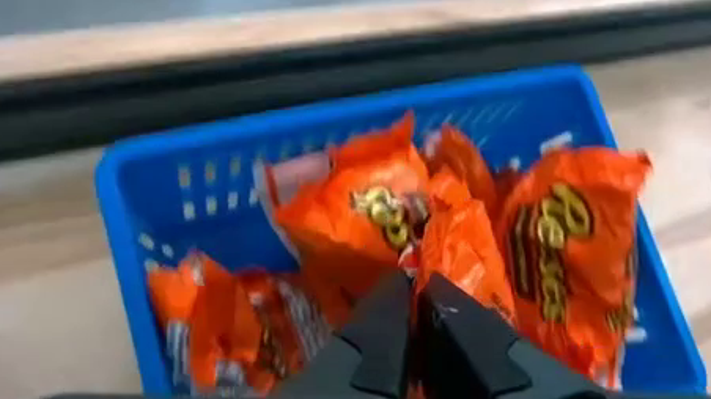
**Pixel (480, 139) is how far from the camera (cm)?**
18.7 centimeters

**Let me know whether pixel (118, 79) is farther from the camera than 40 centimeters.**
No

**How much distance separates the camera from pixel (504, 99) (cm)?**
16.7 centimeters

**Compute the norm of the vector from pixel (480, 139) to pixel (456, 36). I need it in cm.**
5.3 centimeters

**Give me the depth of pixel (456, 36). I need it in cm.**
21.3 centimeters

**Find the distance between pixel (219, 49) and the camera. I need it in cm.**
18.4 centimeters

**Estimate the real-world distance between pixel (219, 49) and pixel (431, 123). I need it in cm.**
8.1 centimeters

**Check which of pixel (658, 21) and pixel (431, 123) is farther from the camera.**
Pixel (658, 21)

